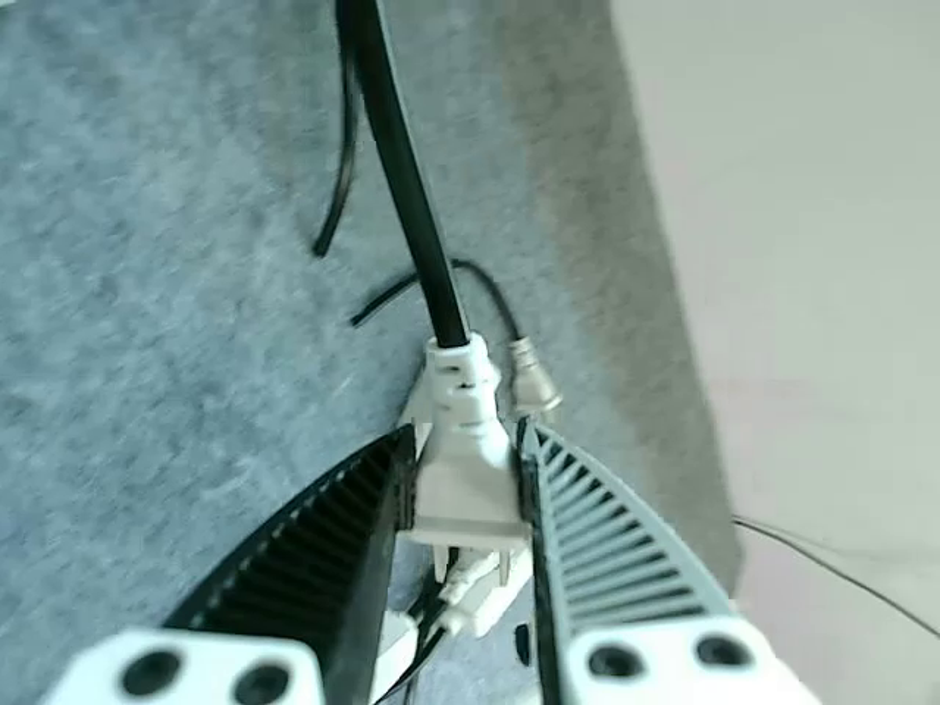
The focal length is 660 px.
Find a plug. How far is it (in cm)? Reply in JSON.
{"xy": [536, 395], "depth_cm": 35.7}
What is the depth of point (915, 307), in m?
0.403
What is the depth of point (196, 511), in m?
0.224
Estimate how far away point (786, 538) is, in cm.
63.8
